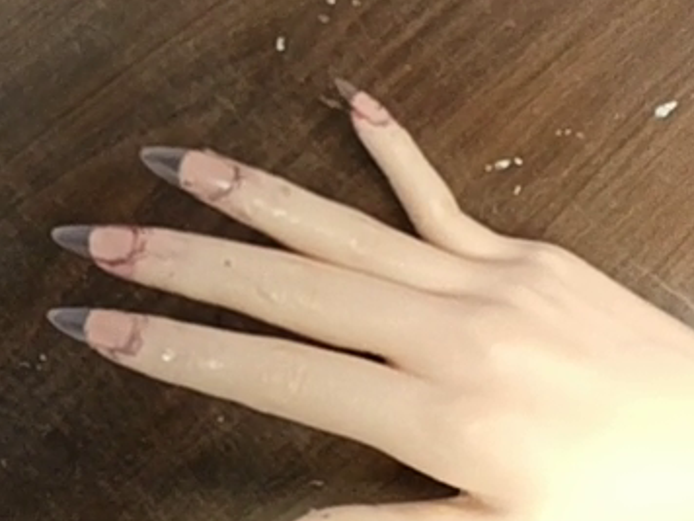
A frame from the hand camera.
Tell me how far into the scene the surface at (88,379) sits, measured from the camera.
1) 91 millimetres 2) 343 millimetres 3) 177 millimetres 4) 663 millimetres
3) 177 millimetres
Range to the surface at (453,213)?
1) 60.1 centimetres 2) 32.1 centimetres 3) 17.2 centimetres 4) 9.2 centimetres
3) 17.2 centimetres
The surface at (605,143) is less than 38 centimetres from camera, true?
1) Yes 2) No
1) Yes
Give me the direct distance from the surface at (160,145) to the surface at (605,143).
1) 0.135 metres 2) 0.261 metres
1) 0.135 metres
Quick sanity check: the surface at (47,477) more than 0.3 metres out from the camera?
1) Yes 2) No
2) No
